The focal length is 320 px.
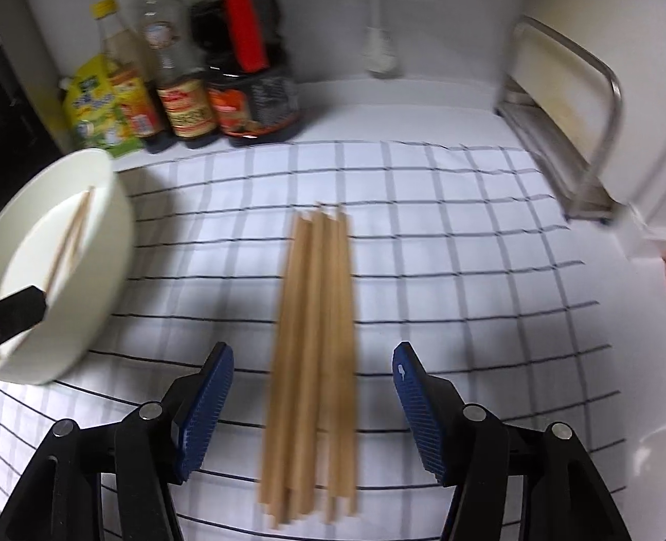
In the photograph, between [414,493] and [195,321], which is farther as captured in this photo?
[195,321]

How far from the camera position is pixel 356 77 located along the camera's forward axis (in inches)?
14.44

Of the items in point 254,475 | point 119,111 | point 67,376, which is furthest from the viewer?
point 119,111

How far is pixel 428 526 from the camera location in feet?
0.472

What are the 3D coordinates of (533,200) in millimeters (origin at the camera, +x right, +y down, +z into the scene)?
(199, -69, 262)

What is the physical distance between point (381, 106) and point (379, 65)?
0.209 feet

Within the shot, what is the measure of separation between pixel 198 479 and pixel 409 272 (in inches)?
8.72

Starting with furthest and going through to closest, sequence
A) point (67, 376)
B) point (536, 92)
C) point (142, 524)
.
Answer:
point (536, 92)
point (67, 376)
point (142, 524)

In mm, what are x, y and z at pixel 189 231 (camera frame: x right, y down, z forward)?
(-141, -39, 287)

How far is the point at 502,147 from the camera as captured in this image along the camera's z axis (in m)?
0.306

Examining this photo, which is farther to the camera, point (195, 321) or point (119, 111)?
point (119, 111)

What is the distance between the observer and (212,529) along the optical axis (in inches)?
5.75

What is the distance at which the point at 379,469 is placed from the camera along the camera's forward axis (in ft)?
0.557

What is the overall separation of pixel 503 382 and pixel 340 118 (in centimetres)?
35.1

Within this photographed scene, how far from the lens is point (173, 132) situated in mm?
370

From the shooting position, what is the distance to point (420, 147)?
1.006 ft

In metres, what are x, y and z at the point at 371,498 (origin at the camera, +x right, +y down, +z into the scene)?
(0.027, 0.142, 0.160)

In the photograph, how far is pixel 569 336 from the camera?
19.3 centimetres

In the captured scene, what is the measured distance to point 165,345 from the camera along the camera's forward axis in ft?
0.733

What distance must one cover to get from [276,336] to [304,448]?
0.083 metres

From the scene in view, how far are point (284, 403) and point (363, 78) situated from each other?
0.393 meters

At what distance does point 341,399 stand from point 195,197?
0.251 m
